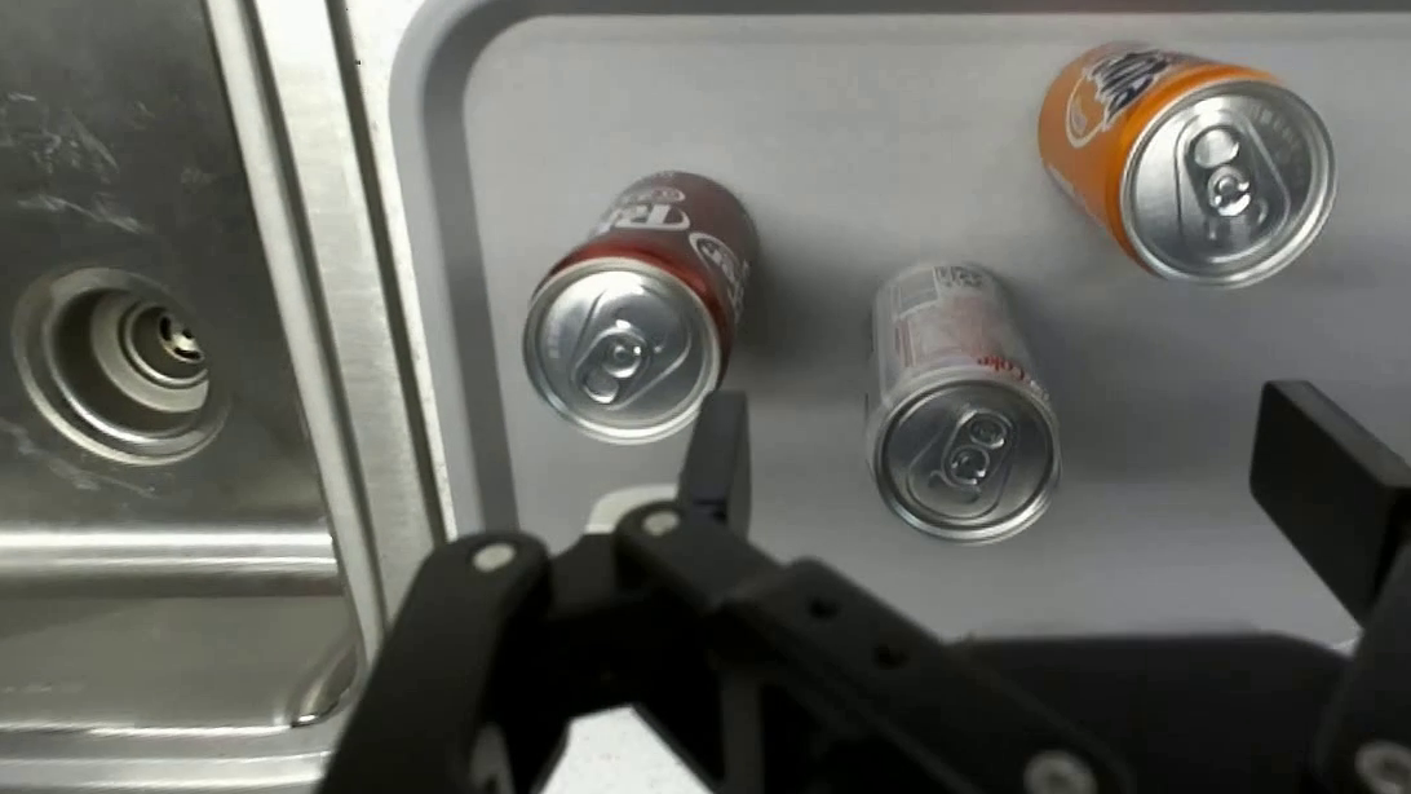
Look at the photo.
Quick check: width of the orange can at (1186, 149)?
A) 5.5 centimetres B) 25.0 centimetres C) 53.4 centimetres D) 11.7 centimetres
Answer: A
